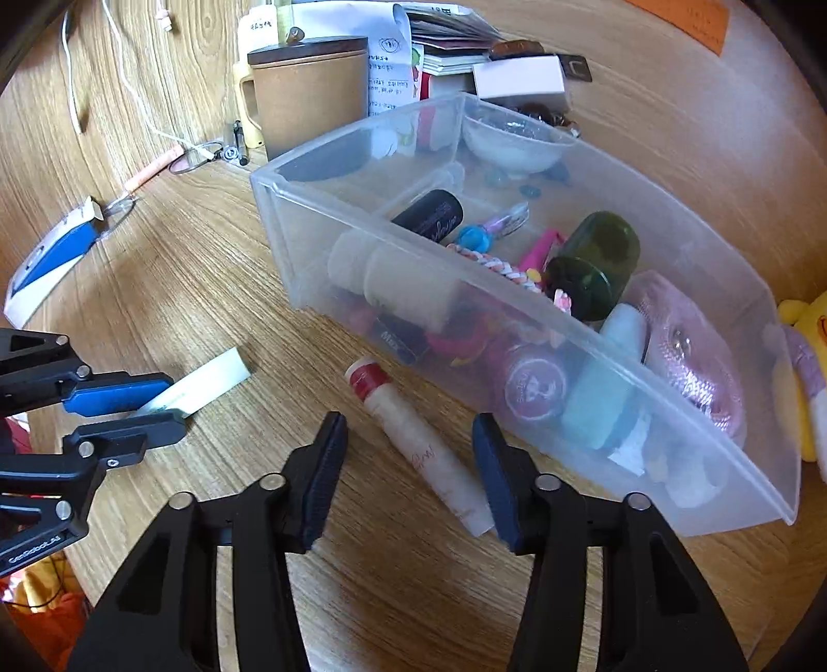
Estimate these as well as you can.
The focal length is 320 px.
The red-capped cream tube is roughly 1.5 centimeters across.
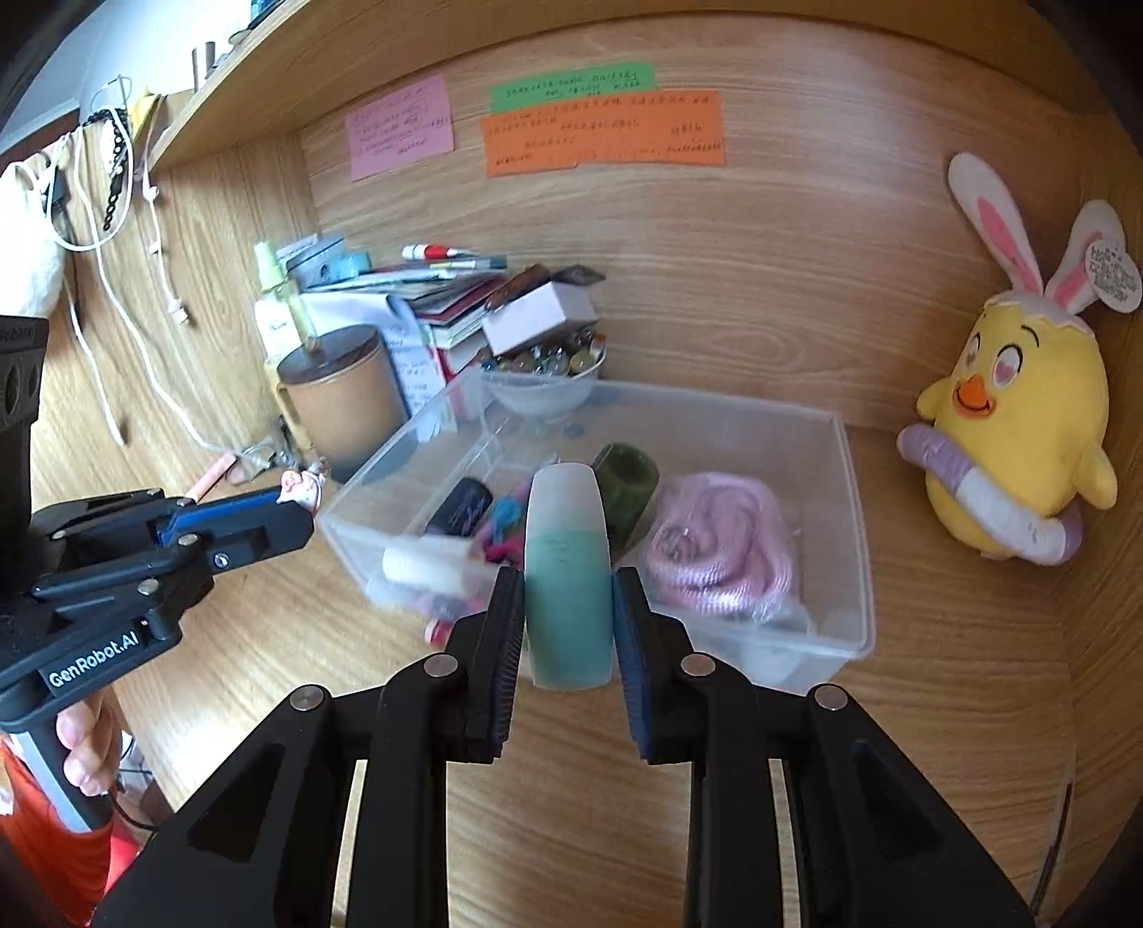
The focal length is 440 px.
The teal bottle is roughly 2.3 centimeters across.
